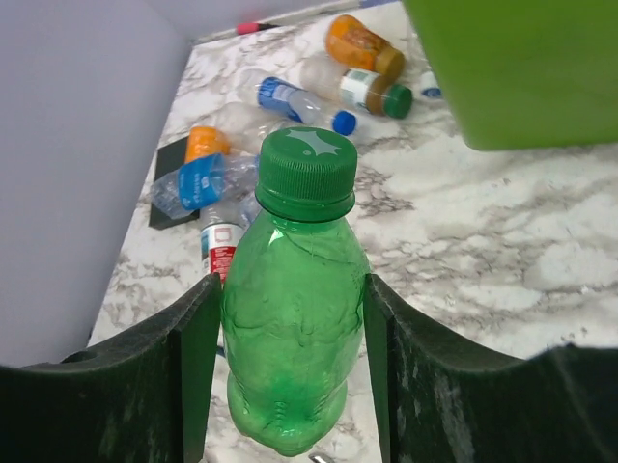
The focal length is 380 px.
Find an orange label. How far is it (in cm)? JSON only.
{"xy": [207, 142], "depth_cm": 60.0}
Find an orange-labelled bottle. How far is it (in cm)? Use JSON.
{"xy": [352, 43], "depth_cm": 50.6}
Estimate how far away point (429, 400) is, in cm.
6.5
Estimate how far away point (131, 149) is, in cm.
77.4
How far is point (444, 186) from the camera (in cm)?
44.7
